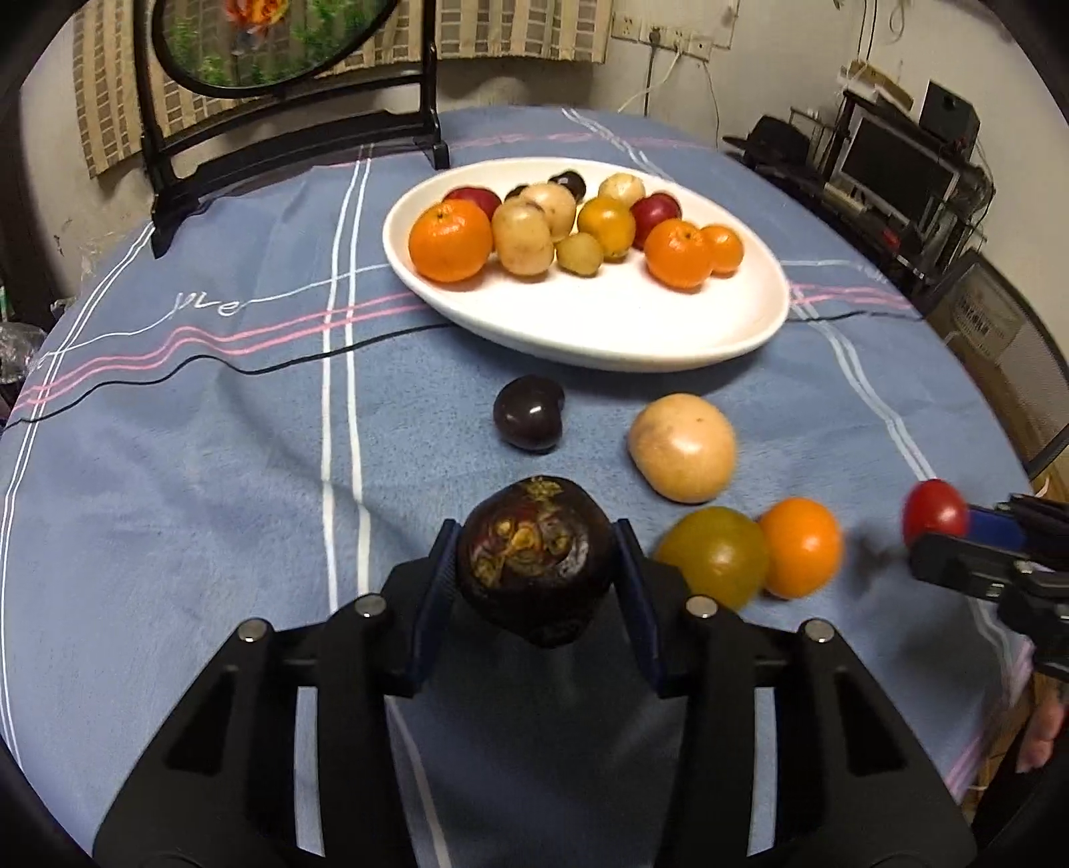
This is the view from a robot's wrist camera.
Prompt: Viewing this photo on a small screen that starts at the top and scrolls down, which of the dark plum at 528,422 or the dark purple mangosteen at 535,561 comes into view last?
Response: The dark purple mangosteen

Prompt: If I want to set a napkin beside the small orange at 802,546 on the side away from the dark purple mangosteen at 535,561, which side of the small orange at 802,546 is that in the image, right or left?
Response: Right

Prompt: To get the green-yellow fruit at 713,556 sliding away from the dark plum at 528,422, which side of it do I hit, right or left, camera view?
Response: Left

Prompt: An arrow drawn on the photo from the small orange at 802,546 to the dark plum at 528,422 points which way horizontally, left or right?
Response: Left

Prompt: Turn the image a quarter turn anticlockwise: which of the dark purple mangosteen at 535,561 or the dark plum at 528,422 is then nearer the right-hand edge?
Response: The dark purple mangosteen

